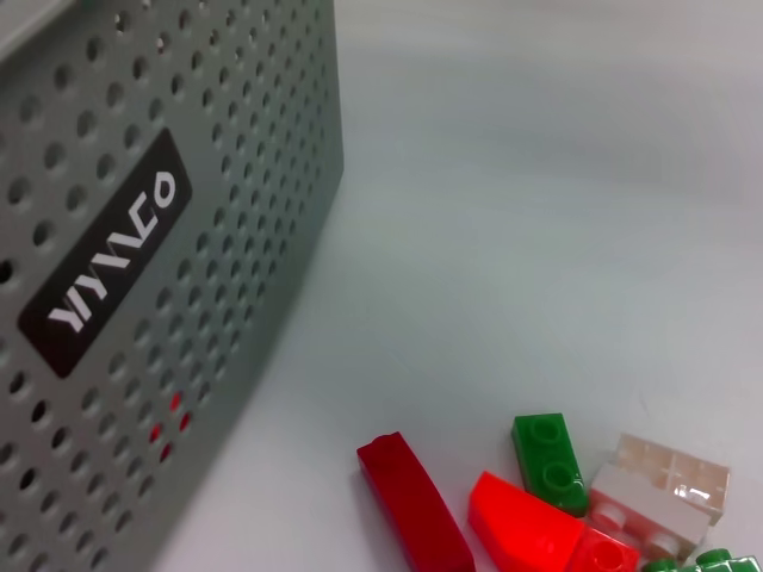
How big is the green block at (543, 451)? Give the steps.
Physical size ≈ 3.0 cm
Endpoints: (533, 415), (561, 509)
Size in the image = √((561 - 533)² + (509 - 415)²) = 98 px
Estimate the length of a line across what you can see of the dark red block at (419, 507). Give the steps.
Physical size ≈ 1.6 cm
Endpoints: (391, 521), (440, 497)
Size in the image = √((440 - 391)² + (521 - 497)²) = 55 px
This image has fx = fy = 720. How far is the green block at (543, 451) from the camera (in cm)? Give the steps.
Distance = focal length × physical size / size in the image = 720 × 3.0 / 98 = 22.0 cm
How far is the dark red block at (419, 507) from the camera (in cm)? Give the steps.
Distance = focal length × physical size / size in the image = 720 × 1.6 / 55 = 20.9 cm
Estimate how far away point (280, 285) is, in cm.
25.3
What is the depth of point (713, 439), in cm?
23.1
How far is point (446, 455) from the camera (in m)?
0.233
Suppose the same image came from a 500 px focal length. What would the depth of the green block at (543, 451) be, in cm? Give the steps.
Distance = focal length × physical size / size in the image = 500 × 3.0 / 98 = 15.3 cm
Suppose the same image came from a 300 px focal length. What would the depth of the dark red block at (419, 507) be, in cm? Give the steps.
Distance = focal length × physical size / size in the image = 300 × 1.6 / 55 = 8.7 cm
